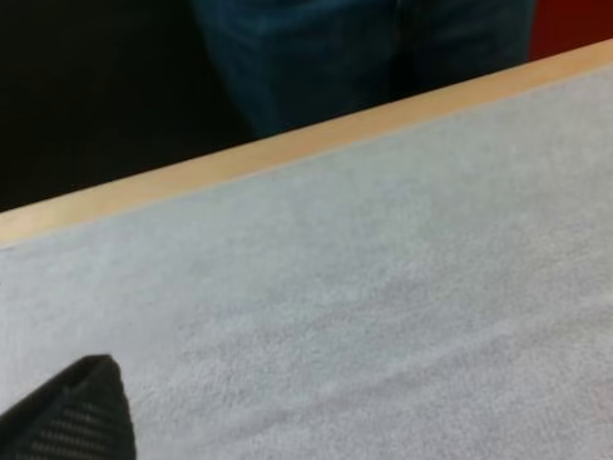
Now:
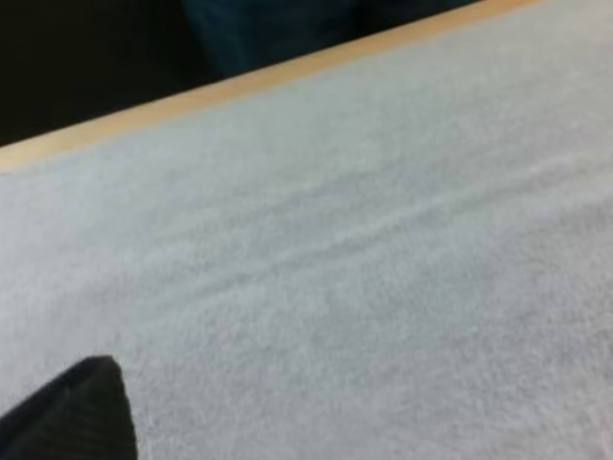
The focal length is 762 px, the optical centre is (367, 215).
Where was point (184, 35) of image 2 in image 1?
[202, 61]
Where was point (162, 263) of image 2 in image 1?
[190, 387]
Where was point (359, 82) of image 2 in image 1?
[404, 157]
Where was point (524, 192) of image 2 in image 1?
[601, 325]
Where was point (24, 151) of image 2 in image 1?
[32, 218]
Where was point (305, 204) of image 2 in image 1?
[350, 319]
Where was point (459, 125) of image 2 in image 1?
[520, 227]
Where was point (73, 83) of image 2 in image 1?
[80, 108]
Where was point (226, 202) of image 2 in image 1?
[261, 308]
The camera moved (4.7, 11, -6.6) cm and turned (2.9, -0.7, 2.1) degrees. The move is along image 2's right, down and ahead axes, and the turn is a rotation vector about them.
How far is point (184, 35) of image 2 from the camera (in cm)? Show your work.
Same point in image 1: (202, 61)
Lens distortion: small
Corrected for the turn = (202, 61) rotated by (-2.9, 0.7, -2.1) degrees = (208, 107)
Parallax in y = 107 - 35 = 72 px
Pixels from centre = 107 - 215 = -108 px
Depth = (focal length · move down - pixels from centre · move ahead) / parallax = (762 · 11 - (-108) · (-6.6)) / 72 = (8382 - 712.8) / 72 = 7669.2 / 72 = 106.5 cm
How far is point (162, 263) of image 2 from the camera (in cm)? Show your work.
Same point in image 1: (190, 387)
Lens distortion: small
Corrected for the turn = (190, 387) rotated by (-2.9, 0.7, -2.1) degrees = (205, 434)
Parallax in y = 434 - 263 = 171 px
Pixels from centre = 434 - 215 = 219 px
Depth = (focal length · move down - pixels from centre · move ahead) / parallax = (762 · 11 - 219 · (-6.6)) / 171 = (8382 - (-1445.4)) / 171 = 9827.4 / 171 = 57.5 cm
